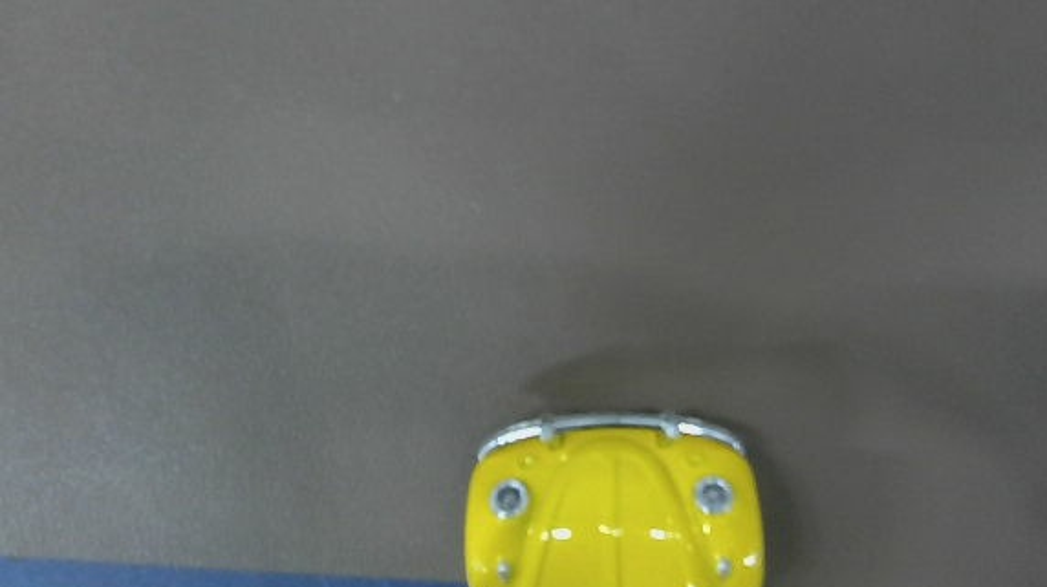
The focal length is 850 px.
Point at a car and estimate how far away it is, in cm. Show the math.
Position in the image: (615, 542)
Edge pixels: (465, 564), (762, 564)
Size in pixels = 762 - 465 = 297 px
True size ≈ 4.6 cm
Distance = focal length · true size / size in pixels = 850 · 4.6 / 297 = 13.2 cm
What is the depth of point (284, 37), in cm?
12.2
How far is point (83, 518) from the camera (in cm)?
15.9
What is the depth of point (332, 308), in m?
0.140
